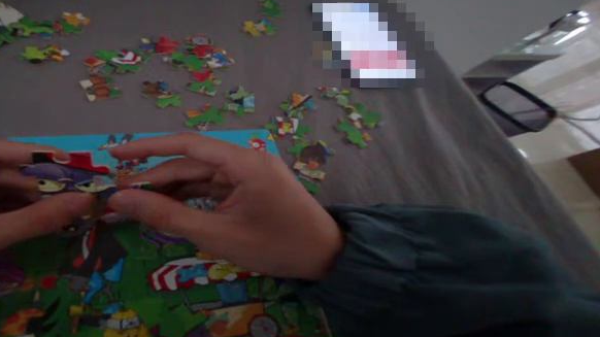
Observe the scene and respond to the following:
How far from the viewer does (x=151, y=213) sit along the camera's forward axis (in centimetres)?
14.5

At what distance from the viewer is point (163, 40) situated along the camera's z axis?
288 mm

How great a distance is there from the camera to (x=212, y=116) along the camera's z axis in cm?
27.9

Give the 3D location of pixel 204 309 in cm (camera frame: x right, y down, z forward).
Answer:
(-5.9, 11.6, 20.9)

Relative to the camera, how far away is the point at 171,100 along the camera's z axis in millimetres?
264

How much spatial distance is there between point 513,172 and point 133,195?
370 millimetres

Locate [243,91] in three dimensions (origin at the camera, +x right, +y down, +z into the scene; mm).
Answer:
(-51, -95, 303)

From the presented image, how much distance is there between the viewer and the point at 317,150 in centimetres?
31.0

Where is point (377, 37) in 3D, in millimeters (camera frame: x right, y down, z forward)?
(88, -212, 437)

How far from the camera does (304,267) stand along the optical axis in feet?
0.57

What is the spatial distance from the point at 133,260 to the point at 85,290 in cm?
3.5

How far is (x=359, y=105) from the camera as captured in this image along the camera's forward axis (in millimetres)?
362

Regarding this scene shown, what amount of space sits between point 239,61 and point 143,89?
0.11 meters

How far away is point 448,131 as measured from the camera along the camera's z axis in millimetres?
396

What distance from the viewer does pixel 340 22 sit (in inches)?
16.13
